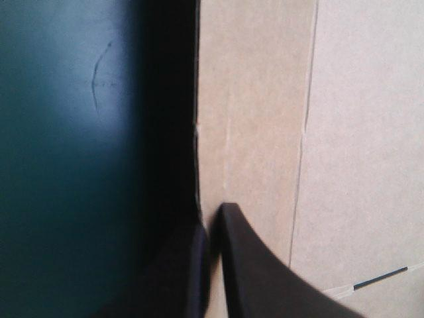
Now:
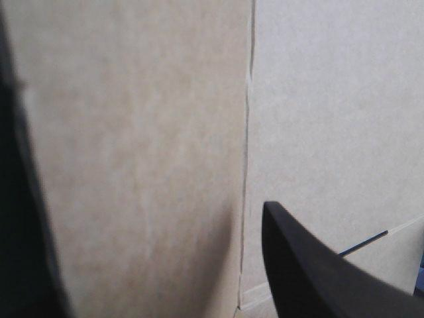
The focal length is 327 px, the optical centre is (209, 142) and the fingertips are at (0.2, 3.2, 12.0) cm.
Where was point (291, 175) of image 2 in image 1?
[330, 207]
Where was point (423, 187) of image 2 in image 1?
out of view
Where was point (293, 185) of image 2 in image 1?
[331, 215]
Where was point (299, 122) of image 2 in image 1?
[337, 165]
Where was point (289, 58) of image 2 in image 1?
[332, 119]
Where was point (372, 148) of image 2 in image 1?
[394, 193]
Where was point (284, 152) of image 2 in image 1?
[326, 188]
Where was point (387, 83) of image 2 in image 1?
[405, 141]
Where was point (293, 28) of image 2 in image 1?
[335, 99]
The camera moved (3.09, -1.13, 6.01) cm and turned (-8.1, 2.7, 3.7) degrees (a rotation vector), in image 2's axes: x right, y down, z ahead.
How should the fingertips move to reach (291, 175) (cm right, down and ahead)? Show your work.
Match in image 1: (330, 207)
Lens distortion: small
Without the rotation = (330, 207) rotated by (8.1, -2.7, -3.7) degrees = (313, 152)
Disparity in y = 152 − 175 = -23 px
Pixels from centre = 152 − 142 = 10 px
Depth = (focal length × move down − pixels from centre × move ahead) ÷ disparity = (327 × (-1.13) − 10 × 6.01) ÷ (-23) = (-369.51 − 60.1) ÷ (-23) = -429.61 ÷ (-23) = 18.7 cm
Right of the camera = (x − centre x) × depth ÷ focal length = (291 − 209) × 18.7 ÷ 327 = 4.7 cm
Down from the camera = (y − centre y) × depth ÷ focal length = (175 − 142) × 18.7 ÷ 327 = 1.9 cm
Offset = (right, down, depth) − fingertips = (4.7, 1.9, 18.7) − (0.2, 3.2, 12.0) = (4.5, -1.3, 6.7) cm
Is that point where the fingertips would close? no
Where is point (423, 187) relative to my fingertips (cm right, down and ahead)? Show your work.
Match in image 1: out of view, so can't triangulate
Estimated depth ≈ 26.7 cm
Right of the camera ≈ 17.2 cm
Down from the camera ≈ 3.6 cm
Offset = (right, down, depth) − fingertips = (17.2, 3.6, 26.7) − (0.2, 3.2, 12.0) = (17.0, 0.4, 14.7) cm
Is that point where the fingertips would close? no
